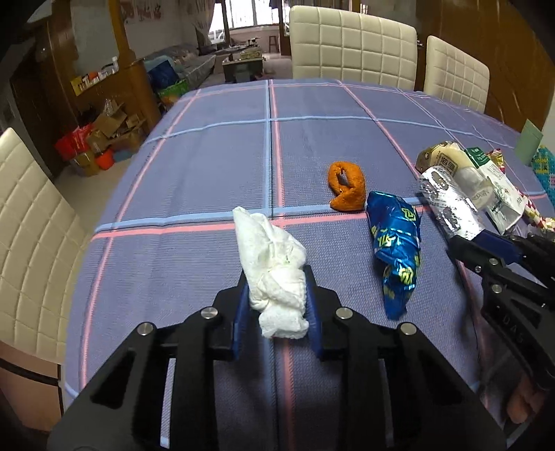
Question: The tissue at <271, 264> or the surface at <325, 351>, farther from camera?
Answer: It would be the tissue at <271, 264>.

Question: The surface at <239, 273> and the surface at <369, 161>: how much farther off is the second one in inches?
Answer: Around 2.6 inches, I think.

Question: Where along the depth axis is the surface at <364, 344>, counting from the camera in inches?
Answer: I'd say 2.3 inches.

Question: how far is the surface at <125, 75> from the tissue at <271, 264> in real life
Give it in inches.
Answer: It's about 90.3 inches.

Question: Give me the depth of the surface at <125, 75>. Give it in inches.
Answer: It's 49.5 inches away.

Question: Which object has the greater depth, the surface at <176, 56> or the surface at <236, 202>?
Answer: The surface at <176, 56> is more distant.

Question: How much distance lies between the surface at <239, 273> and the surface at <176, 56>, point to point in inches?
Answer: Around 192.0 inches, point to point.

